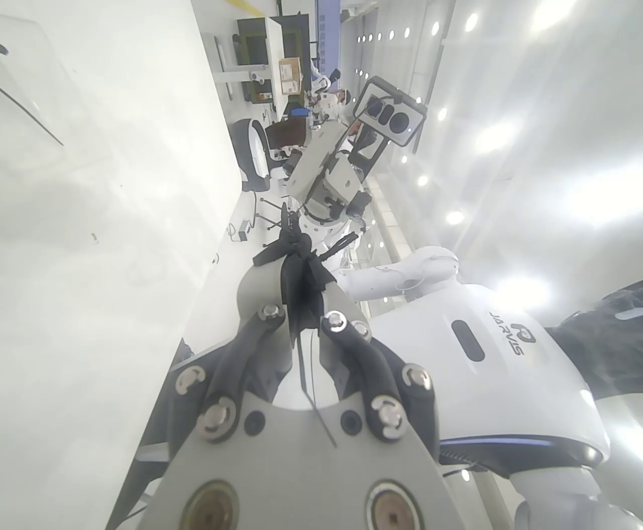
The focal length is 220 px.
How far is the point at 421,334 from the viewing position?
404mm

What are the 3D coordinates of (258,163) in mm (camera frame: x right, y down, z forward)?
(-513, -1016, 2277)

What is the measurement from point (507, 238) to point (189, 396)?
15.367ft

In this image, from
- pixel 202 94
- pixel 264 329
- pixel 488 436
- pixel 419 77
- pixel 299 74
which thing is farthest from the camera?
pixel 419 77

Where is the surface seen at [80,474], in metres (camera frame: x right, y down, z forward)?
(-0.220, 0.203, 0.215)

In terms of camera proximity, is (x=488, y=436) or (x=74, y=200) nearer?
(x=74, y=200)

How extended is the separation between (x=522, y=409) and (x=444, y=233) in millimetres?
5134

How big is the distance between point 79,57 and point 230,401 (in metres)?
0.384

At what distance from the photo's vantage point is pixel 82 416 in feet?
0.722

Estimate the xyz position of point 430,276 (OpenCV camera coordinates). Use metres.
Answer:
(0.295, 0.032, 0.544)

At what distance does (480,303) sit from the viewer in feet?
1.305

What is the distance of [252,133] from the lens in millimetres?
2174

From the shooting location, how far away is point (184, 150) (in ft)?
1.387

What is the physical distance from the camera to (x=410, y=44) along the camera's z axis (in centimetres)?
494.5

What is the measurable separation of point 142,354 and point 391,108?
0.408m

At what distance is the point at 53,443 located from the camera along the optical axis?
0.196m

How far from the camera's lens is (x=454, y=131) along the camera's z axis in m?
4.219

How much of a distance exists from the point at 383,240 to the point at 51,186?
5331 mm

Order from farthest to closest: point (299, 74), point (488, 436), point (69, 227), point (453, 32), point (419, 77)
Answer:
point (419, 77), point (453, 32), point (299, 74), point (488, 436), point (69, 227)

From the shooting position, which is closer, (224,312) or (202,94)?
(202,94)

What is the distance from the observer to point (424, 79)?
15.605ft

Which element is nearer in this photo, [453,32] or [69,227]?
[69,227]

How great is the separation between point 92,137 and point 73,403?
27.4 centimetres
